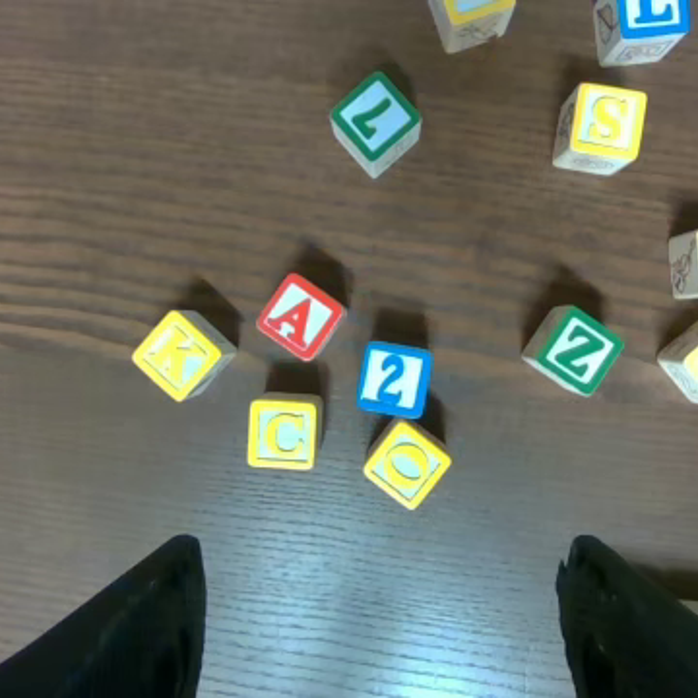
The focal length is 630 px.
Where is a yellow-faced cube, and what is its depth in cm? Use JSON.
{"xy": [408, 458], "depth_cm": 27.9}
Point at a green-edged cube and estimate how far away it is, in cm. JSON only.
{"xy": [572, 349], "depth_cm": 27.6}
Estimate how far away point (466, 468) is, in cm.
30.9
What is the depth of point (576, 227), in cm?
30.4
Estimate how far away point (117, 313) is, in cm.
31.0
